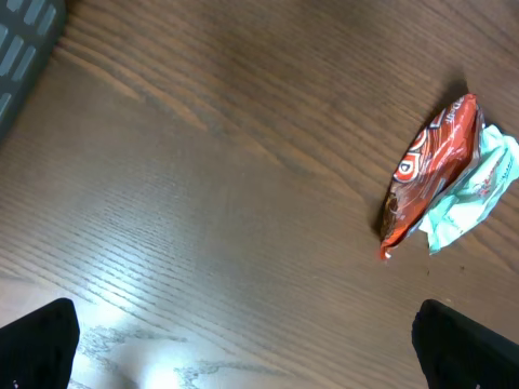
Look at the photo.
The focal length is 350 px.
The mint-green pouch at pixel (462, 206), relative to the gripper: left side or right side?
Looks like right.
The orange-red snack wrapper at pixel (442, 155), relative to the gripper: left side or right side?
Looks like right.
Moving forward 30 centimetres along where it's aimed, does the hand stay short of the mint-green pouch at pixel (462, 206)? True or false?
false
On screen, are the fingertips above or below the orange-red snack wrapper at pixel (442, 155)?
In the image, the fingertips are below the orange-red snack wrapper at pixel (442, 155).
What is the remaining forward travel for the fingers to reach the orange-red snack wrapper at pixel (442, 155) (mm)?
Still 225 millimetres.
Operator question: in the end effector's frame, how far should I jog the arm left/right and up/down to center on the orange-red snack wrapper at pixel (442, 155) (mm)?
Move 176 millimetres to the right and 32 millimetres down.
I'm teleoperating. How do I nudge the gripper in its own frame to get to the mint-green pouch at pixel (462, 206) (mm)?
The fingertips will meet the mint-green pouch at pixel (462, 206) after a gripper-frame move of 188 millimetres to the right, 69 millimetres down and 196 millimetres forward.
